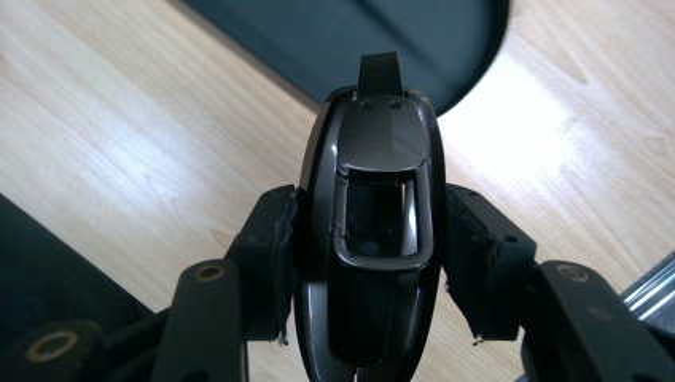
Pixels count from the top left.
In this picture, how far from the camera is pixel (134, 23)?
26.3 cm
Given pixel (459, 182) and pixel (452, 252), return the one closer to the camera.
pixel (452, 252)
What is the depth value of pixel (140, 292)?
31.4 cm
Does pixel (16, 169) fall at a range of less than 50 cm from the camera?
yes
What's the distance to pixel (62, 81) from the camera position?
27.6 cm
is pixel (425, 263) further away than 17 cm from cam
no
